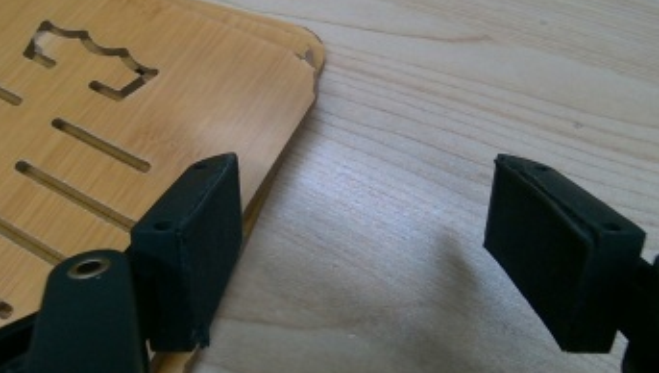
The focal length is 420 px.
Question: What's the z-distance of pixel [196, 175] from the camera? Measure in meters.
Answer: 0.085 meters

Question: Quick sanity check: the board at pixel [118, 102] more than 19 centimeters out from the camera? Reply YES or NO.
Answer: NO

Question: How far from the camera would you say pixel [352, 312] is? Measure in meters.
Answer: 0.111 meters

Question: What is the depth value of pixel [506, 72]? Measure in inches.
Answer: 5.5 inches

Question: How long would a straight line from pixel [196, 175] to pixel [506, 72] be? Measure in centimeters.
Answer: 11.0 centimeters

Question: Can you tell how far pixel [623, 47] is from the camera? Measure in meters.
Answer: 0.144 meters

